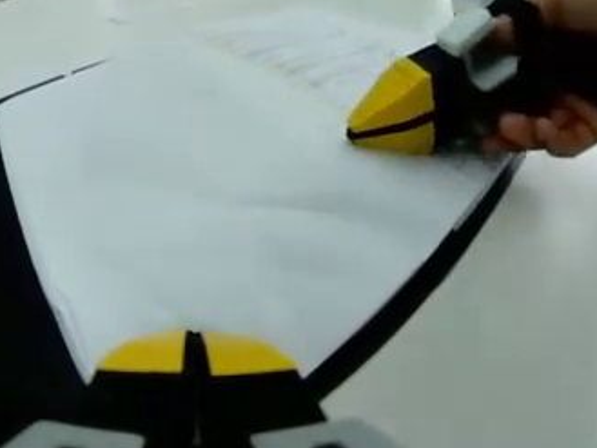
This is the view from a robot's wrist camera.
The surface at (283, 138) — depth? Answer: 20.7 cm
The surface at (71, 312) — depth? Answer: 12.4 cm
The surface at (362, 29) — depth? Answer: 36.1 cm
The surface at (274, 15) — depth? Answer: 38.4 cm
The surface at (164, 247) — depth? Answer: 15.1 cm
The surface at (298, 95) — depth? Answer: 24.1 cm
